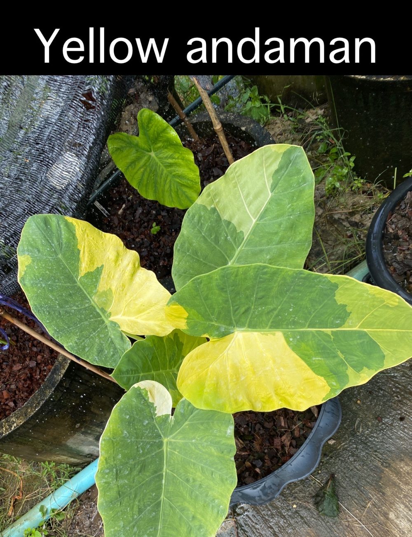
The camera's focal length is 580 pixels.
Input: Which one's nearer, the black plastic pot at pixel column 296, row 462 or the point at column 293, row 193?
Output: point at column 293, row 193
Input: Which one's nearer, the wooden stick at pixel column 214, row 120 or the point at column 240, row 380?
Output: point at column 240, row 380
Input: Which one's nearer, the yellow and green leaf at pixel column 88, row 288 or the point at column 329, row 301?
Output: point at column 329, row 301
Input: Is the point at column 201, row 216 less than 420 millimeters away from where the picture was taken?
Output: No
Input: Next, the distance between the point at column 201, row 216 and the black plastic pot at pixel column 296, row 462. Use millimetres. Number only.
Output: 439
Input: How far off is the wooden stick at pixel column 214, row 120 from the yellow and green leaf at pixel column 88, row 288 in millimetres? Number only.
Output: 319
